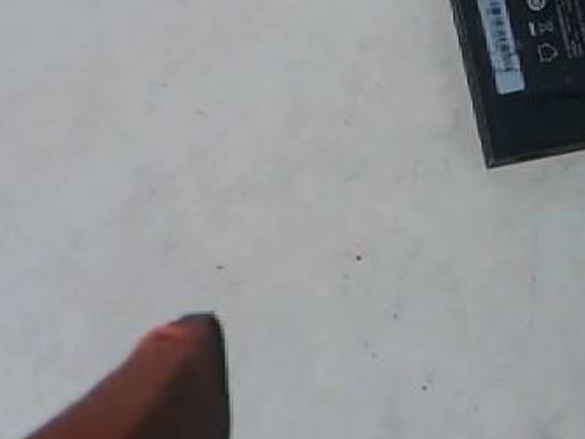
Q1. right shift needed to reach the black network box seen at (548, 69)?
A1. yes

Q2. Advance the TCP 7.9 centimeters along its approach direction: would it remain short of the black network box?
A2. yes

